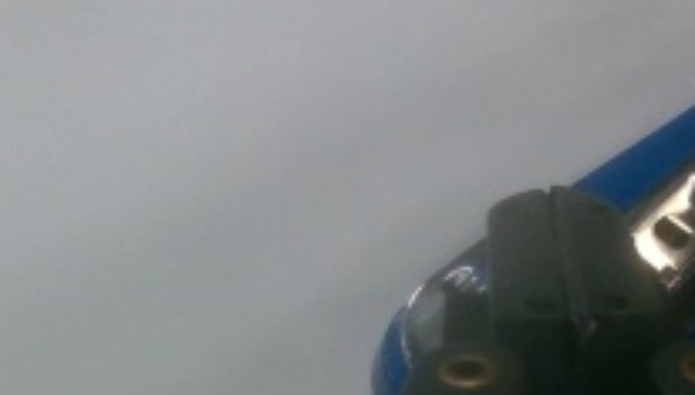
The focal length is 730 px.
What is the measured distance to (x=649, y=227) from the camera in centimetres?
11.4

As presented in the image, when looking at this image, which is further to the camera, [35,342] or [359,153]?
[359,153]

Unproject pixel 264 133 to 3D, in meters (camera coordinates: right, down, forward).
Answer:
(-0.019, -0.015, 0.180)

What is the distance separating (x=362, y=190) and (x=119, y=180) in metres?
0.053

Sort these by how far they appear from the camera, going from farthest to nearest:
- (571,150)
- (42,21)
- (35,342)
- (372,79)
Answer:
1. (42,21)
2. (372,79)
3. (571,150)
4. (35,342)

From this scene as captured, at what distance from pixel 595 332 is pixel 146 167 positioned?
133 millimetres

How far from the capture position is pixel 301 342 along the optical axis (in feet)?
0.465

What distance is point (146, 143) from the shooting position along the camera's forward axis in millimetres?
180

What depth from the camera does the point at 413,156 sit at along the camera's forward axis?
0.564 feet

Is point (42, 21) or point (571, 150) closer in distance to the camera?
point (571, 150)

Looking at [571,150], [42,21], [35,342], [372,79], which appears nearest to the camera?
[35,342]

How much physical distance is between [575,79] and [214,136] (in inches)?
3.63

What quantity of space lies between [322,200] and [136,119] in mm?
52

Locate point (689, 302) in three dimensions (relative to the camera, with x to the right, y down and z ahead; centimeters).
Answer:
(5.5, 1.7, 11.0)

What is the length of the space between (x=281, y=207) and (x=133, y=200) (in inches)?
1.26

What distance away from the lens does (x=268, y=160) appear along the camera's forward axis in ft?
0.572

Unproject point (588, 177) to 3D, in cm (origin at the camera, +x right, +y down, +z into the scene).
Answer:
(5.0, -0.4, 14.5)

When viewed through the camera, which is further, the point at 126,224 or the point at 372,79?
the point at 372,79

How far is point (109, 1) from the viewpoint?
21.9 cm

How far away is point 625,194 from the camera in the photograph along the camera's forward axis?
0.139 m

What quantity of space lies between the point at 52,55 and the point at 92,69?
0.012 metres

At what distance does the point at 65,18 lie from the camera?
215mm

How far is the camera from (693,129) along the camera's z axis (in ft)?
0.504
